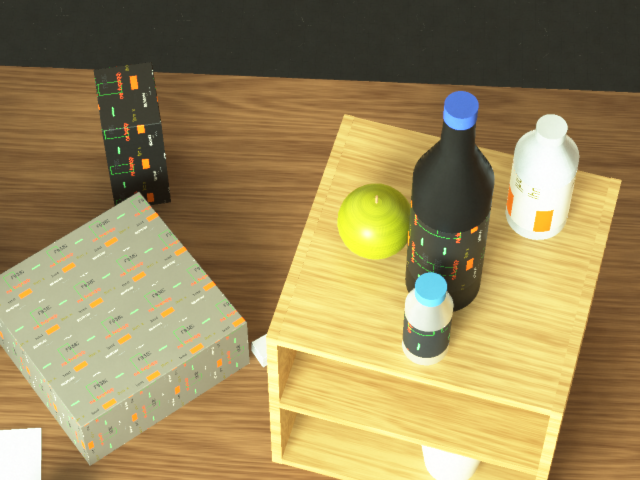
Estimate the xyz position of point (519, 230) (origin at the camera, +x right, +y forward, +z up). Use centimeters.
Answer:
(20.4, 194.1, 1.0)

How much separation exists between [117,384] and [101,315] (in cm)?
8.9

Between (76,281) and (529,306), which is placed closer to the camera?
(529,306)

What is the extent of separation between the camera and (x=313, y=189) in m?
2.32

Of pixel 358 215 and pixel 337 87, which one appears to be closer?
pixel 358 215

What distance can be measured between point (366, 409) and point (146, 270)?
32.1 cm

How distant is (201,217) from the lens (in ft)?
7.54

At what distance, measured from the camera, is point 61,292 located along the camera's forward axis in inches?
83.88

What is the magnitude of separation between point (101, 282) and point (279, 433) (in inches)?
10.63

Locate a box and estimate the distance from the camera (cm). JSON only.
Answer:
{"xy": [132, 132], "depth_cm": 217.4}

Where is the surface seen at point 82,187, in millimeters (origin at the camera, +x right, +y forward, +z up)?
(-290, 2322, 64)

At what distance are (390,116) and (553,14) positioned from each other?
47.35 inches

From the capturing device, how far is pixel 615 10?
3.51m

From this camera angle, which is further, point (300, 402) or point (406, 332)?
point (300, 402)

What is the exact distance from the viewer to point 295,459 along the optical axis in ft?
6.94

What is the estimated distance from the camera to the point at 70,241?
216.6 cm

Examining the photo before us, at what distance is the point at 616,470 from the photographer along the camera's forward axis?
212.2 cm

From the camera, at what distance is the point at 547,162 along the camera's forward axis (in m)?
1.84
